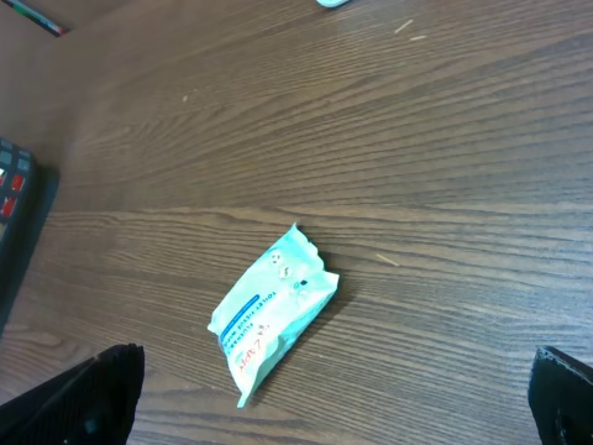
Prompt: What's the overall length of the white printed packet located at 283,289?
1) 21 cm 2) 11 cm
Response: 2

